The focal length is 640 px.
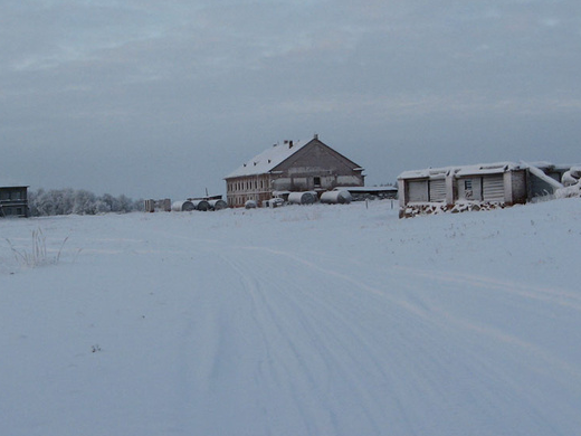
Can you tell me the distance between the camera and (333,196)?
5711 centimetres

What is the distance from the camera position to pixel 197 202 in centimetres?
6438

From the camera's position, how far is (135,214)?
199 ft

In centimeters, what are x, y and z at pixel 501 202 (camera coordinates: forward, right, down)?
(3056, 962, -72)

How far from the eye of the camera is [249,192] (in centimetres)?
6912

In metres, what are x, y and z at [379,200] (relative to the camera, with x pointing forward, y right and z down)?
(53.07, 7.16, -1.45)

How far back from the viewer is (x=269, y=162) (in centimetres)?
6743

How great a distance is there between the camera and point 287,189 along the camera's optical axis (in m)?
65.2

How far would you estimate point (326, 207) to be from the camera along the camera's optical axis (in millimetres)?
48632

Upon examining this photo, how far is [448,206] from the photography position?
32.3 m

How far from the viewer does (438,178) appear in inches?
1302

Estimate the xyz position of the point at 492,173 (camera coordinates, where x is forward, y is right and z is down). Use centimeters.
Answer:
(3099, 936, -208)

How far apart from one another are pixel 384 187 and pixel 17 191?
36233 mm
